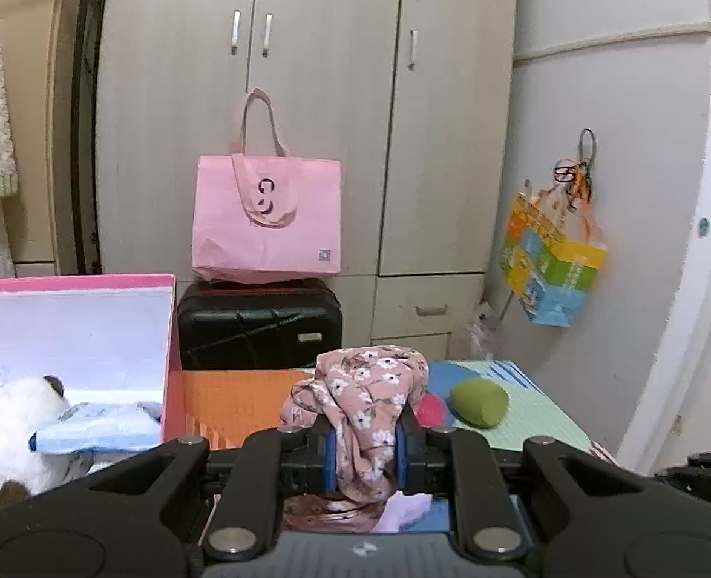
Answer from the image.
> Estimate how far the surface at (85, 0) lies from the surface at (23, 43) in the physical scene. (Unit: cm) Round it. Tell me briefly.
Approximately 43 cm.
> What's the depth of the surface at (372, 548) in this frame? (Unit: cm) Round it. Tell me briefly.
About 5 cm.
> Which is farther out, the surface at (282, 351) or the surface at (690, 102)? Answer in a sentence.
The surface at (282, 351) is the farther one.
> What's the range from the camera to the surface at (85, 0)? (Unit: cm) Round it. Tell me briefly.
Around 58 cm.
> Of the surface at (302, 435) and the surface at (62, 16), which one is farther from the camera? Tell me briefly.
the surface at (62, 16)
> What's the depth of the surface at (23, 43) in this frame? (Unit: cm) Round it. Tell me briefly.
Roughly 79 cm.
